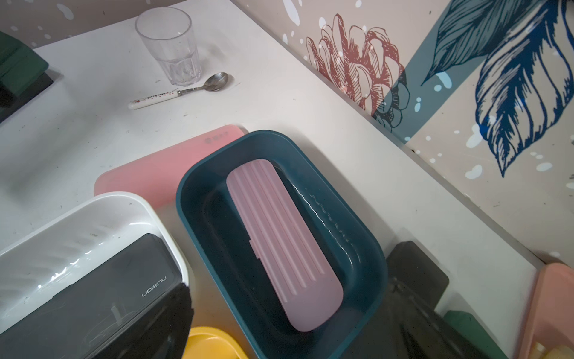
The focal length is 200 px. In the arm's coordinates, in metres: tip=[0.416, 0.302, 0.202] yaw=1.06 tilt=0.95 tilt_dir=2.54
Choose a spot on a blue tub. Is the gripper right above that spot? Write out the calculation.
Blue tub: pixel (349, 246)
Where the gripper would land: (269, 291)
Gap right in the picture ≈ 0.107 m
Gap up in the picture ≈ 0.053 m
Picture right, in the arm's axes = (cos(yaw), sin(yaw)) = (cos(1.06), sin(1.06)) = (0.489, 0.872)
Picture up, in the arm's axes = (-sin(yaw), cos(yaw)) = (-0.872, 0.489)
Move = gap right * picture right + gap up * picture up = 0.107 * (0.489, 0.872) + 0.053 * (-0.872, 0.489) = (0.006, 0.119) m
New position = tip + move = (0.416, 0.302) + (0.006, 0.119) = (0.422, 0.421) m
Distance to move = sqrt(0.006^2 + 0.119^2) = 0.119 m
Lined up (within 0.02 m)? 0.119 >= 0.02, so no
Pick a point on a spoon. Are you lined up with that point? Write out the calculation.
Spoon: pixel (216, 81)
Where the gripper would land: (269, 291)
Gap right in the picture ≈ -0.122 m
Gap up in the picture ≈ 0.340 m
Picture right, in the arm's axes = (cos(yaw), sin(yaw)) = (cos(1.06), sin(1.06)) = (0.489, 0.872)
Picture up, in the arm's axes = (-sin(yaw), cos(yaw)) = (-0.872, 0.489)
Move = gap right * picture right + gap up * picture up = -0.122 * (0.489, 0.872) + 0.340 * (-0.872, 0.489) = (-0.356, 0.060) m
New position = tip + move = (0.416, 0.302) + (-0.356, 0.060) = (0.060, 0.362) m
Distance to move = sqrt((-0.356)^2 + 0.060^2) = 0.361 m
Lined up (within 0.02 m)? 0.361 >= 0.02, so no
